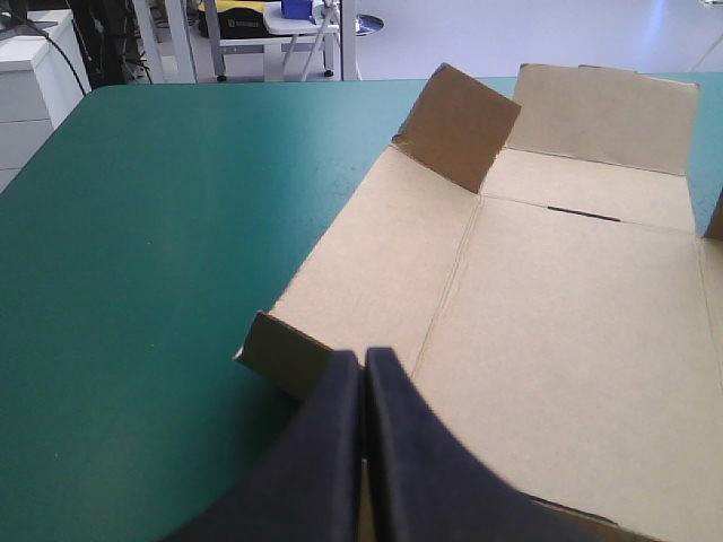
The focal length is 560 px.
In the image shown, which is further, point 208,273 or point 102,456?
point 208,273

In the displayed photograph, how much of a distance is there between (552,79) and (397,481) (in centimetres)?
47.7

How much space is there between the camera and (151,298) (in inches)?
16.01

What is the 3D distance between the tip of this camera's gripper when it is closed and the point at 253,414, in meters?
0.228

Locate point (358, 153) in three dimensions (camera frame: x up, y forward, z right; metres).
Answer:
(0.094, 0.582, 0.002)

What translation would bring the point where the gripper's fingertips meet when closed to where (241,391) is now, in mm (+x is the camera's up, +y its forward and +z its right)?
(-59, 221, -72)

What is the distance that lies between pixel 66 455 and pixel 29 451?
0.070 ft

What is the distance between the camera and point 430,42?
3163 mm

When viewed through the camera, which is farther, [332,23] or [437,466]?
[332,23]

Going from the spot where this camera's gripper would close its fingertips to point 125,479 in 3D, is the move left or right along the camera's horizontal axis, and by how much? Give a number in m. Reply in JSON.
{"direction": "left", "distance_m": 0.123}

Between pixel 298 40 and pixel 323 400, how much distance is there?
102.85 inches

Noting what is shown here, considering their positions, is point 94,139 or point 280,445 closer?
point 280,445

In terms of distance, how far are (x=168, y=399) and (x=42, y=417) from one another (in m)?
0.071

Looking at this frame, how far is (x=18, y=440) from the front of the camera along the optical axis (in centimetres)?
31.5

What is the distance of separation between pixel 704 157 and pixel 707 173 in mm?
33

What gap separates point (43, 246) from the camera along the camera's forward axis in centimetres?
45.5

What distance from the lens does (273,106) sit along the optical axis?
0.670 meters

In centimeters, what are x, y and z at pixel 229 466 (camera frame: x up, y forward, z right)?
(-12.0, 30.2, -6.8)

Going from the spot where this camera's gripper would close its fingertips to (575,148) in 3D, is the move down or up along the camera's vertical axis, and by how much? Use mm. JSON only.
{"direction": "up", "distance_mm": 115}

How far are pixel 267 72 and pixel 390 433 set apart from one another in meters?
2.883

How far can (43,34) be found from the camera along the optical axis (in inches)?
62.64

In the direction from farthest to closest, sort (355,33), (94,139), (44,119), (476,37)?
(476,37) > (355,33) > (44,119) > (94,139)

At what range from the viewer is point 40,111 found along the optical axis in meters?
1.567

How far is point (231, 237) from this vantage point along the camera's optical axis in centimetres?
46.5

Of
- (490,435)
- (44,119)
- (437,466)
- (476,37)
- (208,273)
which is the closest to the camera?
(437,466)

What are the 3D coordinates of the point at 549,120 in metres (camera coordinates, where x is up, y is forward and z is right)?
(0.108, 0.492, 0.169)

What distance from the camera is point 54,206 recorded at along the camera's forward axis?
0.501m
